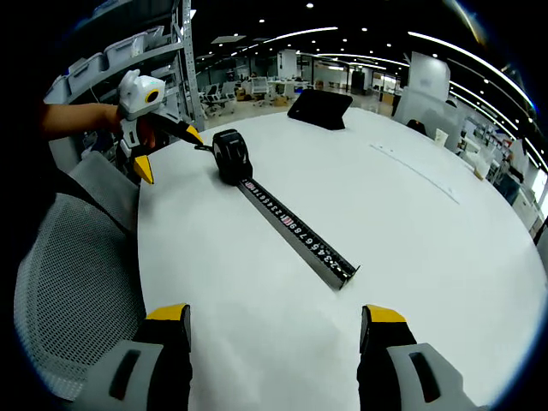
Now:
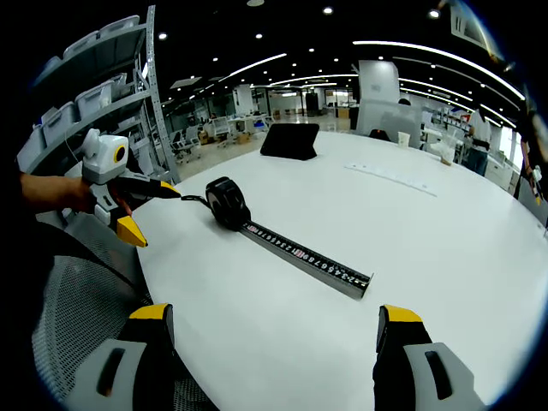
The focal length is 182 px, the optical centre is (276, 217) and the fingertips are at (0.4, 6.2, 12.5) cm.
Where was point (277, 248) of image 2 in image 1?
[267, 211]
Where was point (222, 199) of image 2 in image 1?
[224, 150]
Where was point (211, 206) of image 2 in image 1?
[216, 157]
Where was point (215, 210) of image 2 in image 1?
[218, 161]
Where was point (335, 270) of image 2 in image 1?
[319, 248]
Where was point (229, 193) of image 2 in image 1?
[231, 145]
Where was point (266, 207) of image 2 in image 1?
[273, 167]
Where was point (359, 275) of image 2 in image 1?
[344, 263]
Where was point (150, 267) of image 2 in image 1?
[147, 206]
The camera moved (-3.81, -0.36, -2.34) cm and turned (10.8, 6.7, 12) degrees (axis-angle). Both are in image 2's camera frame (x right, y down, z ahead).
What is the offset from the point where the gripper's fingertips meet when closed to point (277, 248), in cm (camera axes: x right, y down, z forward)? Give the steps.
Match in image 1: (267, 211)
Lens distortion: small
Corrected for the turn = (267, 211) rotated by (-10.8, -6.7, -12) degrees = (248, 250)
Shift in x = 248 - 277 = -29 px
Pixels from centre = 248 - 276 = -28 px
Depth = (focal length * move right - pixels from centre * move ahead) / shift = (182 * (-3.81) - (-28) * (-2.34)) / (-29) = (-693.42 - 65.52) / (-29) = -758.94 / (-29) = 26.2 cm
Right of the camera = (x - centre x) * depth / focal length = (277 - 276) * 26.2 / 182 = 0.1 cm
Down from the camera = (y - centre y) * depth / focal length = (248 - 217) * 26.2 / 182 = 4.5 cm
Offset = (right, down, depth) - fingertips = (0.1, 4.5, 26.2) - (0.4, 6.2, 12.5) = (-0.3, -1.7, 13.7) cm
Between the fingers? no
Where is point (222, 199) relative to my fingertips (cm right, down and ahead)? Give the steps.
Match in image 1: (224, 150)
Lens distortion: too large to triangulate
Estimated depth ~ 29.6 cm
Right of the camera ~ -9.1 cm
Down from the camera ~ -3.2 cm
Offset = (right, down, depth) - fingertips = (-9.1, -3.2, 29.6) - (0.4, 6.2, 12.5) = (-9.5, -9.4, 17.1) cm
Between the fingers? no
